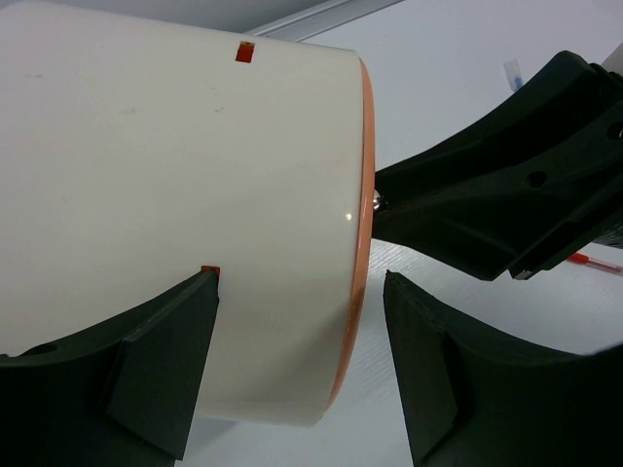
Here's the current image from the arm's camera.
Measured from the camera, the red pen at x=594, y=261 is 18in away.
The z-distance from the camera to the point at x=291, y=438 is 14in.
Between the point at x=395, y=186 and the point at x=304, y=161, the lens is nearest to the point at x=304, y=161.
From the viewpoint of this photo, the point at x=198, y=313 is 5in away.
